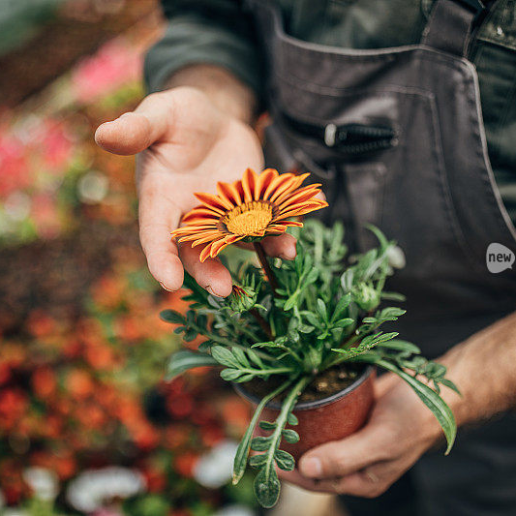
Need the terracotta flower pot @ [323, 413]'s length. 10.1 cm
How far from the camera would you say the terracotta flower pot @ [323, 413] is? 58.4 cm
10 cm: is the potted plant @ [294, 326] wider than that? yes
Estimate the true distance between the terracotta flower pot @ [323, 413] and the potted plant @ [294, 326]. 9.3 cm
